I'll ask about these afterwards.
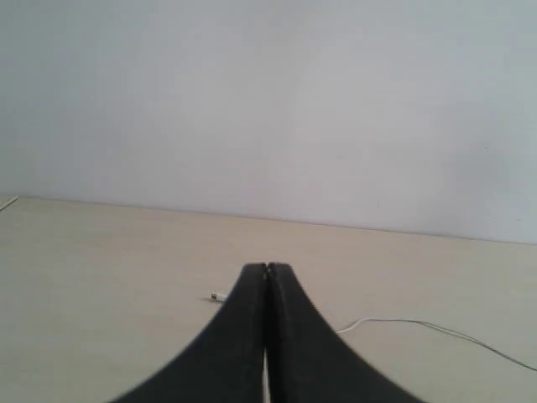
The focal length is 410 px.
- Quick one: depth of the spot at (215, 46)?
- approximately 58.2 centimeters
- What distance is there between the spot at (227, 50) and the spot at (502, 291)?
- approximately 50.7 centimeters
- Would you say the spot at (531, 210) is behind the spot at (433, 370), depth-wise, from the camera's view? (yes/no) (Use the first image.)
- yes
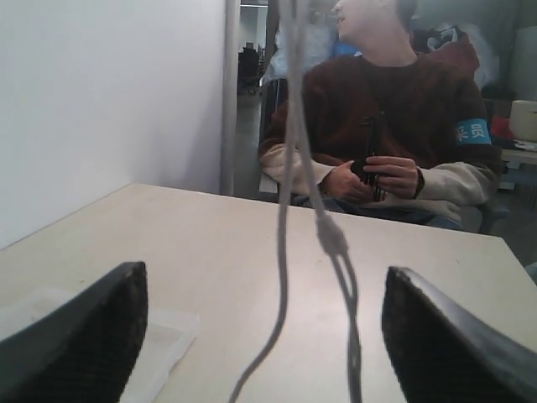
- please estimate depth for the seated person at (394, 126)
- approximately 104.9 centimeters
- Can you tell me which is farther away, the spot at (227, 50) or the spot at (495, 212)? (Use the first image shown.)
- the spot at (495, 212)
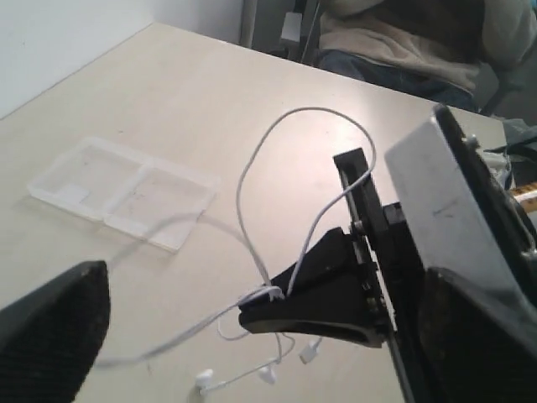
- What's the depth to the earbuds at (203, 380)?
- approximately 34.3 centimeters
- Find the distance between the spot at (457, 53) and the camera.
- approximately 100.4 centimeters
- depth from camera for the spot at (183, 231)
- approximately 45.8 centimeters
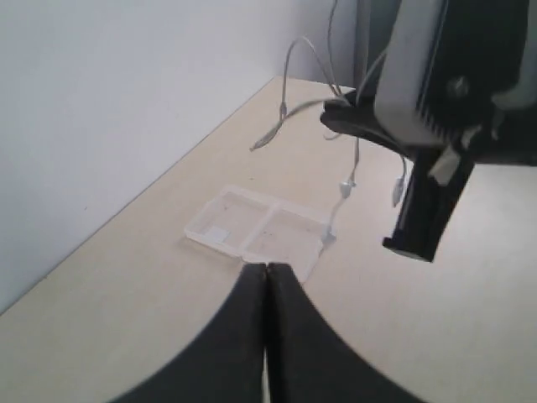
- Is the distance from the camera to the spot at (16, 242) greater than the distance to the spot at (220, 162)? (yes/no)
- no
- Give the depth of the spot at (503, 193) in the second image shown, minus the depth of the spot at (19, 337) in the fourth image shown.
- 265.5 centimeters
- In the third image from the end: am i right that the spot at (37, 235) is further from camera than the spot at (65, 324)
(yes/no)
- yes
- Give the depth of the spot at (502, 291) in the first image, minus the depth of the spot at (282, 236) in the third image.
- 10.3 centimeters
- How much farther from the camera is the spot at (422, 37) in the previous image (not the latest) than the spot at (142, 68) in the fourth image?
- 38.9 centimeters
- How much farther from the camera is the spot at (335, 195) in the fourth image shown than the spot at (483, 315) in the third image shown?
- 52.4 centimeters
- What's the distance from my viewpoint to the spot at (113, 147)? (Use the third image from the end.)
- approximately 75.5 centimeters
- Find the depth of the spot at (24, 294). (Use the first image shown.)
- approximately 45.9 centimeters
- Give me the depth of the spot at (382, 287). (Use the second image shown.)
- approximately 51.8 centimeters
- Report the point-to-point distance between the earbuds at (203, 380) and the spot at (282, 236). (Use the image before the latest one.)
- approximately 17.8 centimeters
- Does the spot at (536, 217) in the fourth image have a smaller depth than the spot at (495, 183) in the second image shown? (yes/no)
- yes
